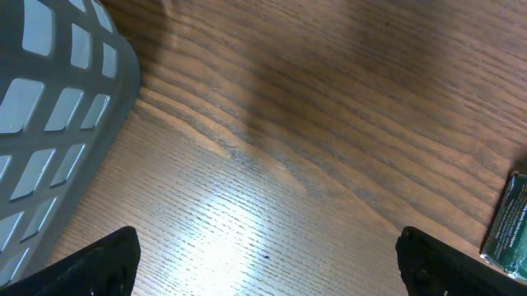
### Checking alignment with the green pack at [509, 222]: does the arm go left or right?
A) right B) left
A

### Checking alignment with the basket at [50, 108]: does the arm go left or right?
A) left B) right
A

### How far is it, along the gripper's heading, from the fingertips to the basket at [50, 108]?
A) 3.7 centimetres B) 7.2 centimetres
A

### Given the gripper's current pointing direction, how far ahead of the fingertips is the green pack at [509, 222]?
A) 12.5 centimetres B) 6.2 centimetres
B

